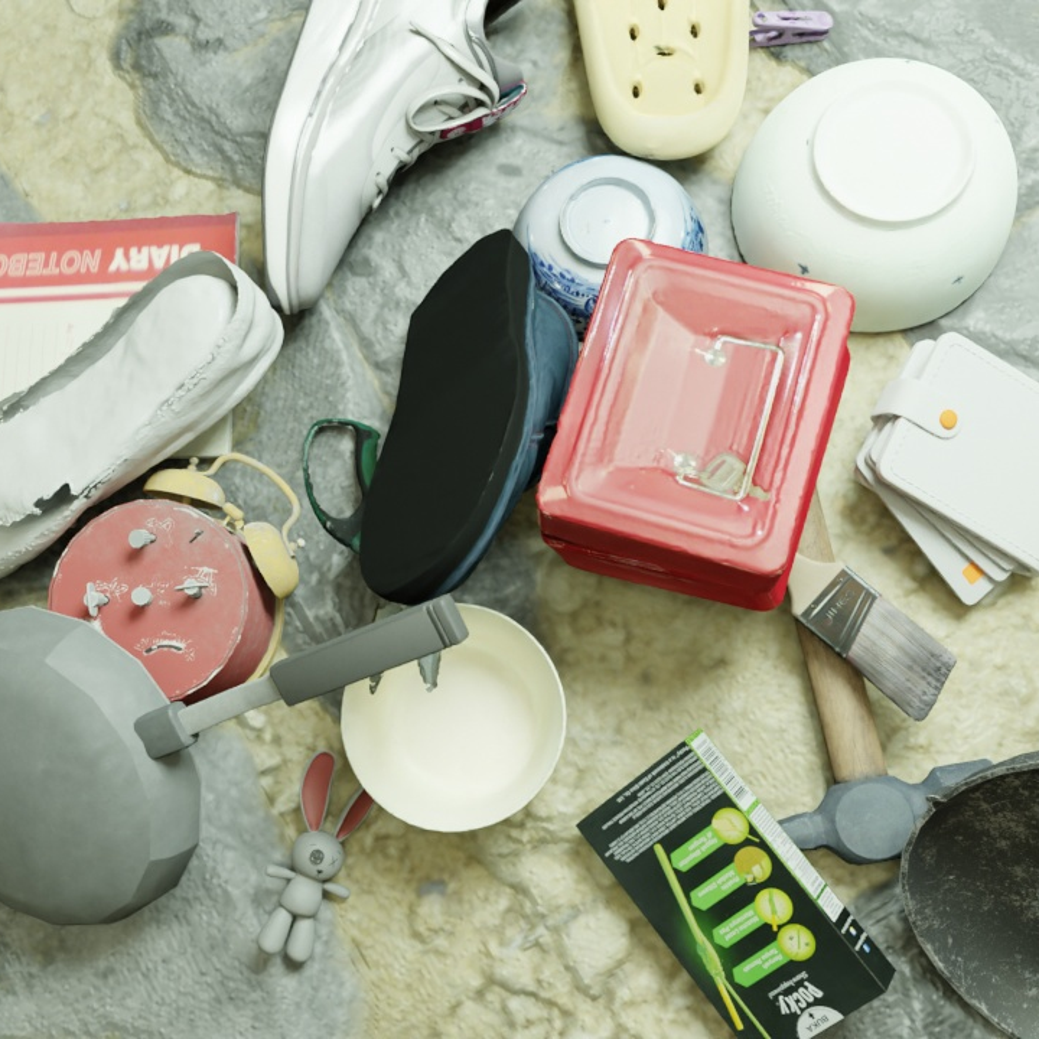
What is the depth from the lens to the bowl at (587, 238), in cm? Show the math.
Opposite edges: (537, 281), (684, 188)
Real size across the line of sight ≈ 9.8 cm
Size in pixels = √((684 − 537)² + (281 − 188)²) = 174 px
Focal length ≈ 1320 px
Distance = focal length × real size ÷ size in pixels = 1320 × 9.8 ÷ 174 = 74.3 cm
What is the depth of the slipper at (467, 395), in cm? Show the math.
Opposite edges: (515, 237), (393, 603)
Real size across the line of sight ≈ 19.6 cm
Size in pixels = √((515 − 393)² + (603 − 237)²) = 386 px
Distance = focal length × real size ÷ size in pixels = 1320 × 19.6 ÷ 386 = 67.0 cm
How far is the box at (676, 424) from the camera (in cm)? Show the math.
Opposite edges: (742, 264), (650, 586)
Real size across the line of sight ≈ 17.0 cm
Size in pixels = √((742 − 650)² + (586 − 264)²) = 335 px
Distance = focal length × real size ÷ size in pixels = 1320 × 17.0 ÷ 335 = 67.0 cm
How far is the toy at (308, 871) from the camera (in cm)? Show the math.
Opposite edges: (334, 758), (259, 948)
Real size across the line of sight ≈ 11.0 cm
Size in pixels = √((334 − 259)² + (948 − 758)²) = 204 px
Distance = focal length × real size ÷ size in pixels = 1320 × 11.0 ÷ 204 = 71.2 cm
